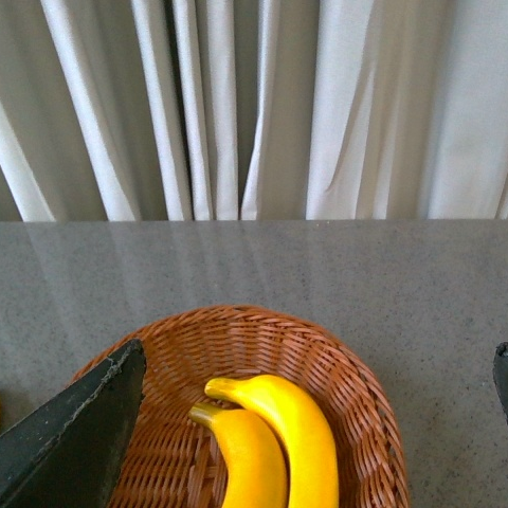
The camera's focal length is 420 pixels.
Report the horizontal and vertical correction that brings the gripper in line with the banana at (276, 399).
Left by 1.5cm, then down by 17.7cm
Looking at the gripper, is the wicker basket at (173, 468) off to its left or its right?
Left
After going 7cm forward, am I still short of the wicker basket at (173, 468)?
Yes
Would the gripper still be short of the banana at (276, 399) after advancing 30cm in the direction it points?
No
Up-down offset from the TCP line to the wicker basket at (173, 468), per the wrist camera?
Down by 21.9cm
